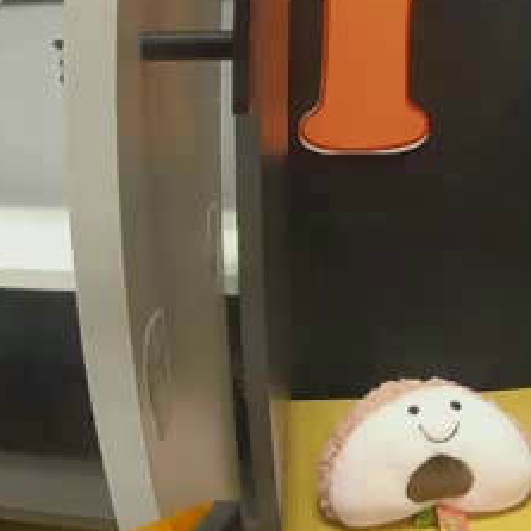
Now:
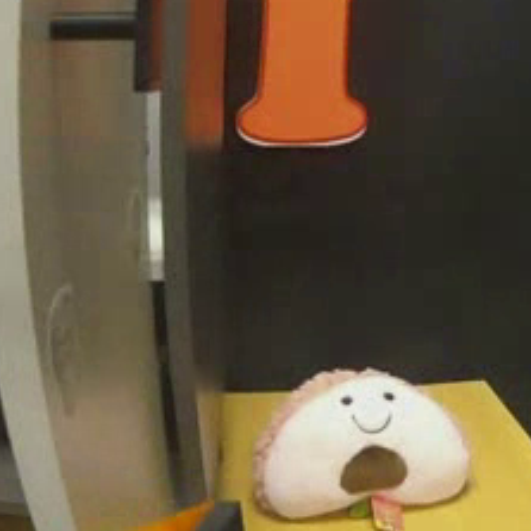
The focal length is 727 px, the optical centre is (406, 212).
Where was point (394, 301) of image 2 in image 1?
[458, 309]
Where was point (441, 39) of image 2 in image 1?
[505, 44]
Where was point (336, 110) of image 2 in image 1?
[399, 117]
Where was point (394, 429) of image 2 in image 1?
[460, 438]
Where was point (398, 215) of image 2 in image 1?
[464, 222]
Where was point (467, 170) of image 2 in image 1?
out of view
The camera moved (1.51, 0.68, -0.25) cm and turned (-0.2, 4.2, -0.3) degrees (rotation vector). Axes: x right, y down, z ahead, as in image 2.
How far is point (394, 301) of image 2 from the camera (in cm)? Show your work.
Match in image 1: (458, 309)
Lens distortion: too large to triangulate
Depth ≈ 87.7 cm
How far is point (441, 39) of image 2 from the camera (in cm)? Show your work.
Match in image 1: (505, 44)
Lens distortion: too large to triangulate
Depth ≈ 81.5 cm
